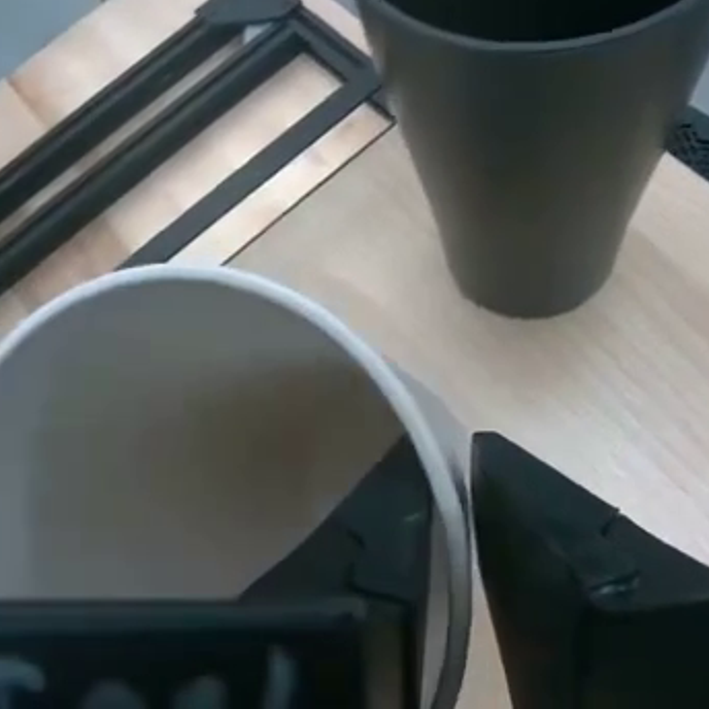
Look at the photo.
Which direction and how far sideways to align the fingertips with the white mug at 182,411? [inches] -> Left by 2.2 inches.
Sideways move to line up with the black tumbler at 538,58, please. [inches] -> Right by 0.6 inches.
how far till the fingertips are even with the black tumbler at 538,58
[inches] -> About 1.0 inches.
Am I supposed to move up or down in my camera frame to point at the black tumbler at 538,58? -> Up.
